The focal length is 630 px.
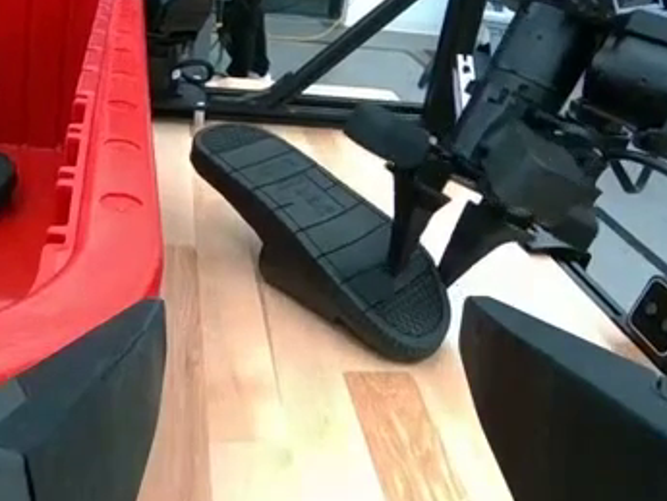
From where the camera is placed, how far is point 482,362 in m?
0.103

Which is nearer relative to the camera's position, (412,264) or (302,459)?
(302,459)

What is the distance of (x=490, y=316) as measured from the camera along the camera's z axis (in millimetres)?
100

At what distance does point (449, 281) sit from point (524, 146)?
0.130 m

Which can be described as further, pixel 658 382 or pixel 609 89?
pixel 609 89

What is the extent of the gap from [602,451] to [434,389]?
1.117 ft

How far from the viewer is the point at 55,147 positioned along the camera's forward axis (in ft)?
1.717

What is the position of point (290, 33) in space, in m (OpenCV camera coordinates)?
(-0.290, -1.445, 4.105)

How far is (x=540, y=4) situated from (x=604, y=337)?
0.250 metres

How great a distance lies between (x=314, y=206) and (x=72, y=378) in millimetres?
396

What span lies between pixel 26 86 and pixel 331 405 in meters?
0.356

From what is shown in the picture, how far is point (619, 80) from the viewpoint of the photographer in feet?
1.215

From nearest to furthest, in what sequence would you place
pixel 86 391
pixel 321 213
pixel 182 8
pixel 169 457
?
pixel 86 391 → pixel 169 457 → pixel 321 213 → pixel 182 8

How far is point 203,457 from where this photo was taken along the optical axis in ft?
1.068

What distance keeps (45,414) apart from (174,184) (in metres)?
0.533

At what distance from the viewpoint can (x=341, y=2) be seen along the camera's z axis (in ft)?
14.723

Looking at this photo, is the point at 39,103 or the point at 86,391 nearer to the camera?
the point at 86,391

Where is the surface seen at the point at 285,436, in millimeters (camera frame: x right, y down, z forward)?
(-28, 102, 350)

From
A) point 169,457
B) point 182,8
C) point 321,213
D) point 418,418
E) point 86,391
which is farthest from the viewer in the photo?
point 182,8

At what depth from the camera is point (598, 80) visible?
37.7cm

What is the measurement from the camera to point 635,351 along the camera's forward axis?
1.603ft

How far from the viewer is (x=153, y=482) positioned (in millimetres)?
306

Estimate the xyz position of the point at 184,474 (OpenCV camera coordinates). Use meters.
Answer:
(-0.076, 0.113, 0.314)
